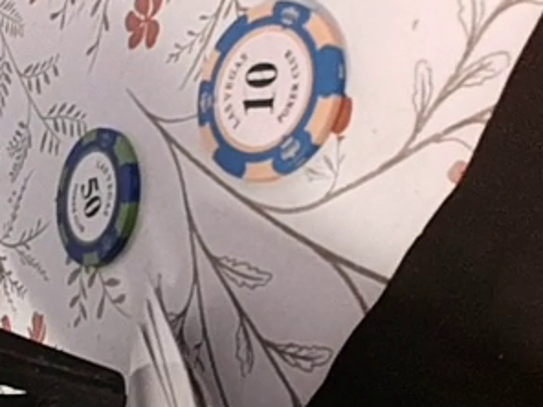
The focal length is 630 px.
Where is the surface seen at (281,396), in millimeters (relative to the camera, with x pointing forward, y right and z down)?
(122, 2, 39)

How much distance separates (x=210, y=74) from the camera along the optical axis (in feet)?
0.48

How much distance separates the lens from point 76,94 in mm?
189

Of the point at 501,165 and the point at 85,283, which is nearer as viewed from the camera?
the point at 501,165

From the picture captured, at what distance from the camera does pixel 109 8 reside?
0.18 meters

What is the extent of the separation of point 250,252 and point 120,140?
2.21 inches

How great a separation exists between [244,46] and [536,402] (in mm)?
96

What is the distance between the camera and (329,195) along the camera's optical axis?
0.395 ft

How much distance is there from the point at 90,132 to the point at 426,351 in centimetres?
11.8

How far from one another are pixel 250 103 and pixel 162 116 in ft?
0.10

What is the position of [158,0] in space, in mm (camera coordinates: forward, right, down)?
(165, -30, -56)

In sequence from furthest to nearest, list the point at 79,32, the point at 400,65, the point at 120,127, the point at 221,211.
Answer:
the point at 79,32
the point at 120,127
the point at 221,211
the point at 400,65

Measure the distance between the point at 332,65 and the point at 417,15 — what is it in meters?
0.02

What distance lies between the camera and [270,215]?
130 millimetres

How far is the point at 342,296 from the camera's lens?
0.12 metres

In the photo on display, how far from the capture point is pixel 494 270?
9.5 cm

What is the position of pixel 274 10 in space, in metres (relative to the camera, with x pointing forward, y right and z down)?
(0.135, 0.001, -0.043)

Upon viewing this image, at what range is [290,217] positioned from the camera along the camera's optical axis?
126 mm

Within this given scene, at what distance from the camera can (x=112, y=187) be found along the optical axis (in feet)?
0.54

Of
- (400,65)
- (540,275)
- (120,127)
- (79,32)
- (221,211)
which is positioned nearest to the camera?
(540,275)

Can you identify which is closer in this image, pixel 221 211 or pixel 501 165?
pixel 501 165

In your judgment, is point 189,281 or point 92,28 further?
point 92,28

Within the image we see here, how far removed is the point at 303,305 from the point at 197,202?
39 mm
